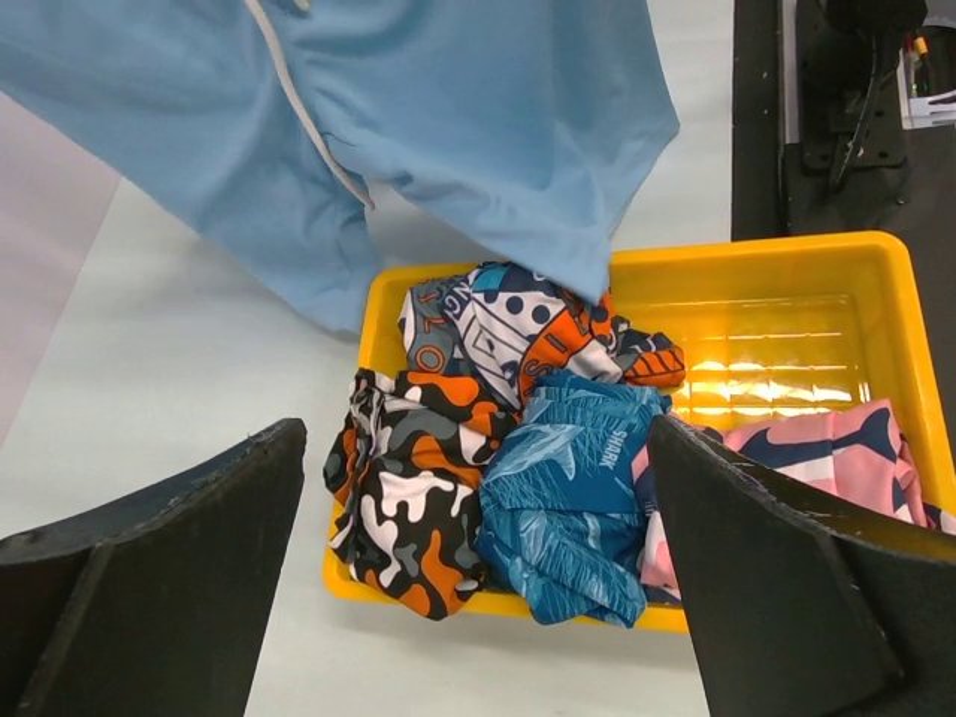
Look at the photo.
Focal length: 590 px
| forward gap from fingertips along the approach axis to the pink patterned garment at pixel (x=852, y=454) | 0.079 m |
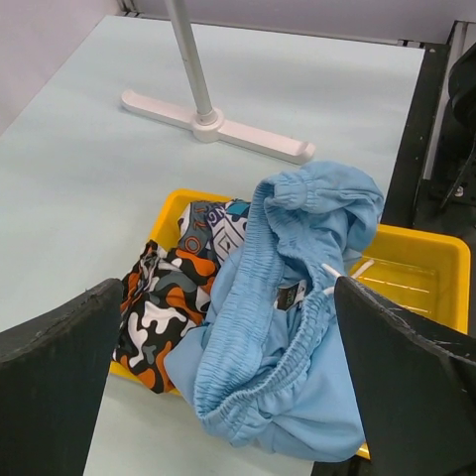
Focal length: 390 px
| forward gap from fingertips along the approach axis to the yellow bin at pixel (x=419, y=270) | 0.195 m |
